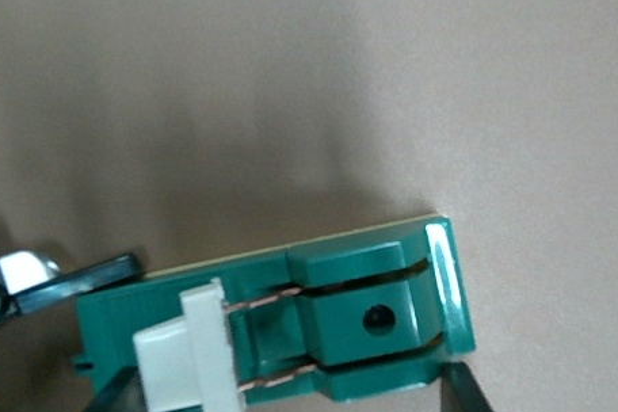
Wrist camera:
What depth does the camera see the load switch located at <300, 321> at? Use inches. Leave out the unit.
6.0
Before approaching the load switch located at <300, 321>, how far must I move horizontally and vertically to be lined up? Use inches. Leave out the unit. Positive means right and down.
0.1, -0.9
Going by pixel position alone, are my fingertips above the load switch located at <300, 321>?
no
